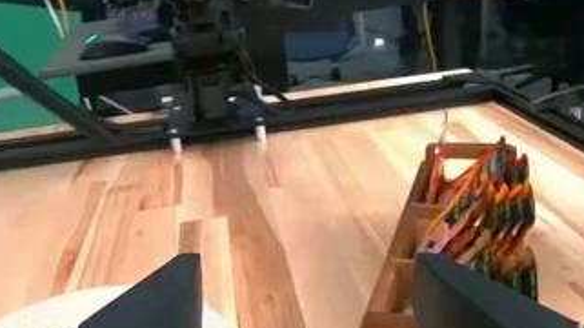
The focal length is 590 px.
(1) How far from the spot at pixel (x=168, y=195) is the spot at pixel (x=73, y=75) (centimeters)? Tell me briefly.
Solution: approx 49.9 centimetres
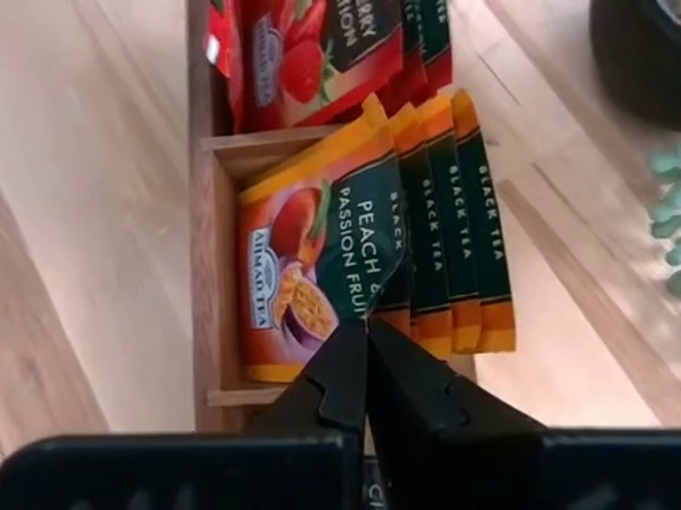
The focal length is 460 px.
(2) How far from the spot at pixel (x=172, y=326) is the spot at pixel (x=680, y=153) (centimeters)? Tell me briefly.
Solution: approx 18.2 centimetres
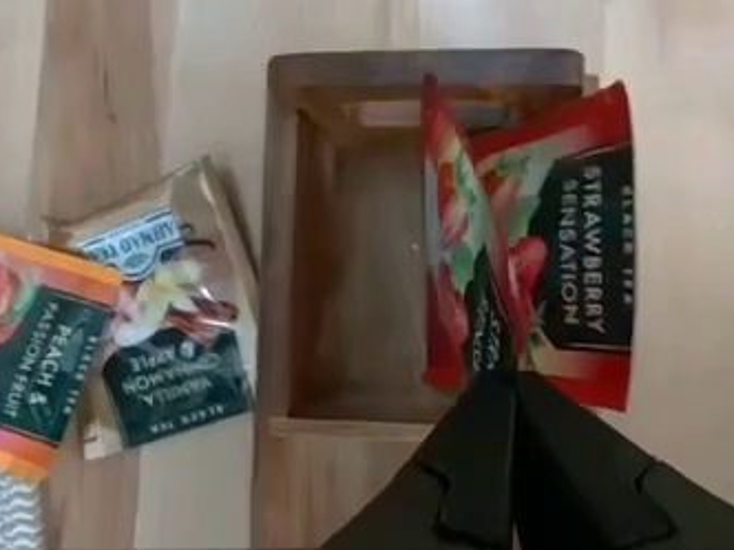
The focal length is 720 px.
(3) How far from the spot at pixel (x=111, y=217) is the spot at pixel (x=162, y=27) (centimeters)? Tell me briefly.
Solution: approx 6.3 centimetres
